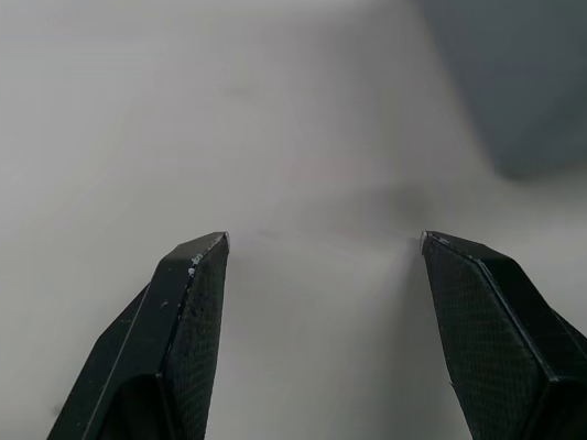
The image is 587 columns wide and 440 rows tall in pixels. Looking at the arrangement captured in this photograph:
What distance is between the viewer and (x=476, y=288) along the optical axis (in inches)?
2.86

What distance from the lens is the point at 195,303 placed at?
0.230 ft

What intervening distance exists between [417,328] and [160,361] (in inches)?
2.34

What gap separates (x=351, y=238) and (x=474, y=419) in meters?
0.05

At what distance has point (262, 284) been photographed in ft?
0.33

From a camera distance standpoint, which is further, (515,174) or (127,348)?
(515,174)

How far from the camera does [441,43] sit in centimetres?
12.4

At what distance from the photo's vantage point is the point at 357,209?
0.351ft

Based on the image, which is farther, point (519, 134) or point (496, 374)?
point (519, 134)

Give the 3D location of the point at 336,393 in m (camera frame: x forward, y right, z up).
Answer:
(0.091, 0.009, -0.036)

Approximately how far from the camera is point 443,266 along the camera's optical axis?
0.279 feet

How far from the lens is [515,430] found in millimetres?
63

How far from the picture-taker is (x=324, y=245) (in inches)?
4.11

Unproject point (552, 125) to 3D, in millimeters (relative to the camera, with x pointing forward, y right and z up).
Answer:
(93, 56, 20)

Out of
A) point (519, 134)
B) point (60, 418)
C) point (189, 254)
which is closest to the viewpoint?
point (60, 418)

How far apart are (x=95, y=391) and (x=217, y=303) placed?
0.03m

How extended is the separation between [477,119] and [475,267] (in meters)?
0.06

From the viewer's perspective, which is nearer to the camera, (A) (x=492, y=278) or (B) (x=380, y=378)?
(A) (x=492, y=278)

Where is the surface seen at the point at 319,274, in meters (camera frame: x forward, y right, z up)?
(0.102, 0.006, -0.013)

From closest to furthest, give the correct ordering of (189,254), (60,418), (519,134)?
1. (60,418)
2. (189,254)
3. (519,134)

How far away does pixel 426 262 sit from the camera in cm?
9.8

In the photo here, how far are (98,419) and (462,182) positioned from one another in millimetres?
92

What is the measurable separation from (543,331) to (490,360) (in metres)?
0.01
